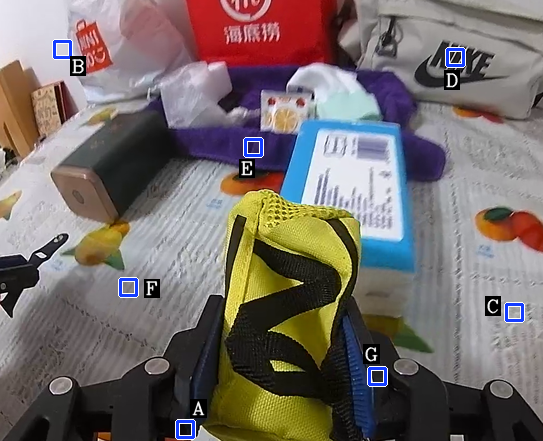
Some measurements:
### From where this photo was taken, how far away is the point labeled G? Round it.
Estimated at 7 cm.

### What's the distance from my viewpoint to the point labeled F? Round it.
I'd say 25 cm.

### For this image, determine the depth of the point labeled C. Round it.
Estimated at 18 cm.

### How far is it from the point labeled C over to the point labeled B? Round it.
~108 cm

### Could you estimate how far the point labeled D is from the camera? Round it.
Roughly 36 cm from the viewpoint.

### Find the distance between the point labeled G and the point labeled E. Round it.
~28 cm

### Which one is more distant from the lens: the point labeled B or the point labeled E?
The point labeled B is farther.

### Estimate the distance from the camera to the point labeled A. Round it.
I'd estimate 6 cm.

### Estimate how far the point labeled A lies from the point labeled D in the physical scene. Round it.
Roughly 49 cm in a straight line.

